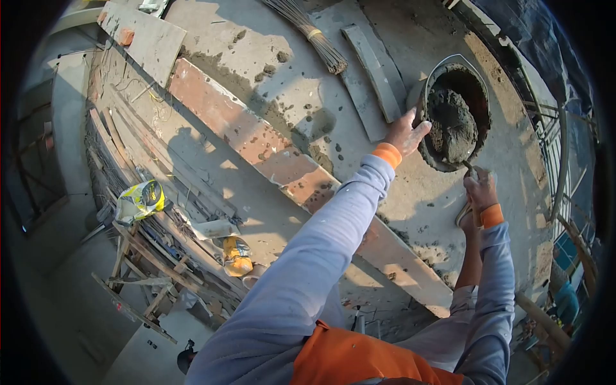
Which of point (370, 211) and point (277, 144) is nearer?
point (370, 211)

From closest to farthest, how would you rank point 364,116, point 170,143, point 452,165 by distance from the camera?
point 452,165
point 364,116
point 170,143

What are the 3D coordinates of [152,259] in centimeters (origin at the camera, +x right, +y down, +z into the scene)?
(-146.6, 62.3, 134.2)

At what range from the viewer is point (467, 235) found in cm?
49.4

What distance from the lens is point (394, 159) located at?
33.1 centimetres

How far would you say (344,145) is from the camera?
59.2cm

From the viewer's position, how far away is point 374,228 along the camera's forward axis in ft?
1.810

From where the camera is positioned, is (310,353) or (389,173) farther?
(389,173)

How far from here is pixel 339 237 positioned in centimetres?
29.7

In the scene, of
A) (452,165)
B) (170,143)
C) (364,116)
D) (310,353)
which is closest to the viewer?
(310,353)

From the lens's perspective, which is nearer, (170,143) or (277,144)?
(277,144)

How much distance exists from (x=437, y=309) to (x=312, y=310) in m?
0.898

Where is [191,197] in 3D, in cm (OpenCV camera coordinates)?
(-87.9, 3.1, 130.4)

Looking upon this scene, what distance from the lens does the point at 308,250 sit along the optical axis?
0.282 meters

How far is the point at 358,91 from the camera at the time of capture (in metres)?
0.487

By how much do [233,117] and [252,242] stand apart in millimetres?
1054

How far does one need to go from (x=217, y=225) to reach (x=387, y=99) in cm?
133.6

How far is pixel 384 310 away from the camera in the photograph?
1396mm

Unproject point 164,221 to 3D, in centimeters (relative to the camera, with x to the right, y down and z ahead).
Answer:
(-137.8, 27.4, 150.9)

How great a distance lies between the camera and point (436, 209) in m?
0.593

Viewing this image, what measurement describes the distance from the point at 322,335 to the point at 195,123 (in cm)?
131.5

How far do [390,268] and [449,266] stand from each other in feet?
1.111

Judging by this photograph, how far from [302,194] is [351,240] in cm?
31.2
